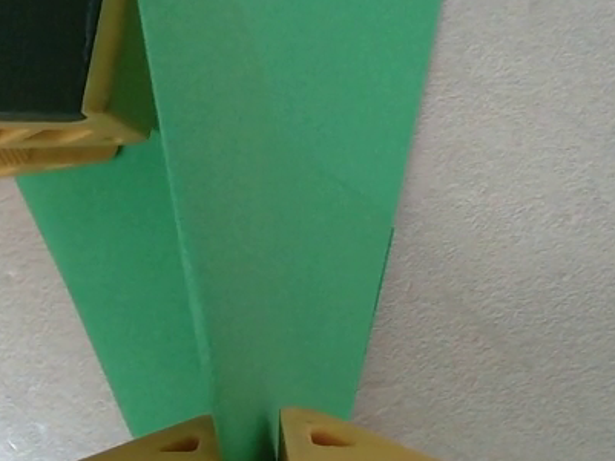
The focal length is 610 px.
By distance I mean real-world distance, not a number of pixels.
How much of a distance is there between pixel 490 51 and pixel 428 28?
0.014 metres

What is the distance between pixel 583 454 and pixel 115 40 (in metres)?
0.117

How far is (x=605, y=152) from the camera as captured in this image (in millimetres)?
134

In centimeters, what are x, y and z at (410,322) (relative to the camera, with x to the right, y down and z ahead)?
(2.1, 1.9, 12.9)

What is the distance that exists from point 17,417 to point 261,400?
6.4 cm

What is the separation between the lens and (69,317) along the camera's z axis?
5.12 inches

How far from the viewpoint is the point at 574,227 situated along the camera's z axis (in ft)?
0.431

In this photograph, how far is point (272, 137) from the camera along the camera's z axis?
130 millimetres

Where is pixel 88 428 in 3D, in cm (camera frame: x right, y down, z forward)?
(-4.7, 4.3, 12.6)

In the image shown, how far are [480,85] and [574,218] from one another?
0.114 feet

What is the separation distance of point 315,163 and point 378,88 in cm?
2.2

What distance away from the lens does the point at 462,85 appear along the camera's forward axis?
13.7 cm

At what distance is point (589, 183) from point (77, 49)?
105mm

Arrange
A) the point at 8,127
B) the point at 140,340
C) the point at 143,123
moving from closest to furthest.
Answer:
1. the point at 8,127
2. the point at 143,123
3. the point at 140,340

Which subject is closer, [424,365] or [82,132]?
[82,132]

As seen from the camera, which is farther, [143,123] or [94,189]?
[94,189]

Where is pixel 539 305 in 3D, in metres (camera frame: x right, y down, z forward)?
(0.047, 0.015, 0.129)

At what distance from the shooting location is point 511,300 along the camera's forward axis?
0.129 m

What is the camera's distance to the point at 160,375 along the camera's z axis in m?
0.127

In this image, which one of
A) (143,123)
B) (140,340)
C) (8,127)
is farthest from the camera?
(140,340)

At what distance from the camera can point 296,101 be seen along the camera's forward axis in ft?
0.440

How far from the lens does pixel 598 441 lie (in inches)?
4.90

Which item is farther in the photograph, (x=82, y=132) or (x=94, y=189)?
(x=94, y=189)
